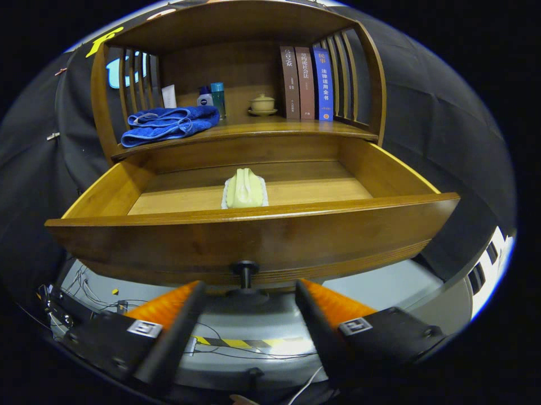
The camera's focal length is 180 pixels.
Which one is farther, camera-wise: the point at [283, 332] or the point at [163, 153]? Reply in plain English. The point at [163, 153], it's more distant.
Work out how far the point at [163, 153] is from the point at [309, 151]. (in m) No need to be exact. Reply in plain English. I'd say 0.35 meters.
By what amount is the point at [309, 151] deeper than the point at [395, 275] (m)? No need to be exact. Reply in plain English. Close to 0.18 meters.
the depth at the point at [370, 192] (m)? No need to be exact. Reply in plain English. Its depth is about 0.34 meters.
